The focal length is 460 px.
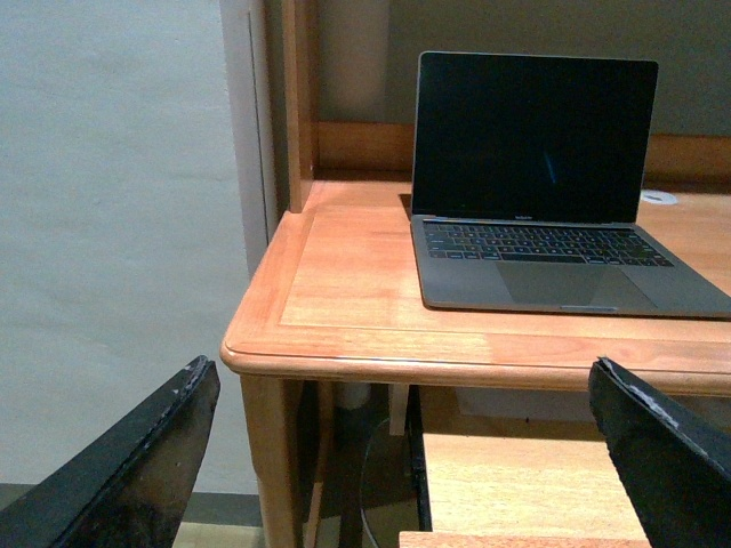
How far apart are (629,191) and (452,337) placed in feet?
1.227

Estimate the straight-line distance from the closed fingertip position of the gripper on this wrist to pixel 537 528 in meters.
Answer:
0.272

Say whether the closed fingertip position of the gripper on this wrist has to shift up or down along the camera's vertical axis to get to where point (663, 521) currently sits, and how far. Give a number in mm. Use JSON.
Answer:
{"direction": "down", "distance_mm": 21}

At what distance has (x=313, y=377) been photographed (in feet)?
1.179

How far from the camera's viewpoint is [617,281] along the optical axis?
17.89 inches

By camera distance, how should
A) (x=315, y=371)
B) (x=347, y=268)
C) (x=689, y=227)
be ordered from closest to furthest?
(x=315, y=371)
(x=347, y=268)
(x=689, y=227)

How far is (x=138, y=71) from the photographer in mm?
532

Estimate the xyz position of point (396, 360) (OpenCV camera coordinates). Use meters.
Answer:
(0.025, 0.062, 0.353)

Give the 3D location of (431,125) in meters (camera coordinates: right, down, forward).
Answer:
(0.080, -0.189, 0.553)

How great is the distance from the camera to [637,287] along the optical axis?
44.6cm

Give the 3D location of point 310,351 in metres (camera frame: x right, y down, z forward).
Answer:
(-0.044, 0.056, 0.362)

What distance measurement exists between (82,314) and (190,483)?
72.5 cm

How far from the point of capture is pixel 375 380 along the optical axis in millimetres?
356

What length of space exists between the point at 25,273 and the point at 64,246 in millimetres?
85

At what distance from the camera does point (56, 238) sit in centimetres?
63.4

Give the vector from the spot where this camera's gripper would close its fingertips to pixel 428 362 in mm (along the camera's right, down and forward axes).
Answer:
(40, 41, 248)

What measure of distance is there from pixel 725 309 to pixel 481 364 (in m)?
0.251

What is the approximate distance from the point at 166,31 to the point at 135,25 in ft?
0.112

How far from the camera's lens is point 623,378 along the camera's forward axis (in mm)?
89

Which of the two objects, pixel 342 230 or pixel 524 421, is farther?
pixel 342 230

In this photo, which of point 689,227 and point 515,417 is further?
point 689,227

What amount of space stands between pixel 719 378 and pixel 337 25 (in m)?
0.659

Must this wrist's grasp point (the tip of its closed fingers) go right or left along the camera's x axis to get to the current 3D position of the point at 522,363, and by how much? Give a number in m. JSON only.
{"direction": "right", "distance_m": 0.112}

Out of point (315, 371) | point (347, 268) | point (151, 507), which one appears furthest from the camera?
point (347, 268)

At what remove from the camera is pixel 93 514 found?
6.1 centimetres

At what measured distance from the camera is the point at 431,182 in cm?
57.9

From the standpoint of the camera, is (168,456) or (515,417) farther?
(515,417)
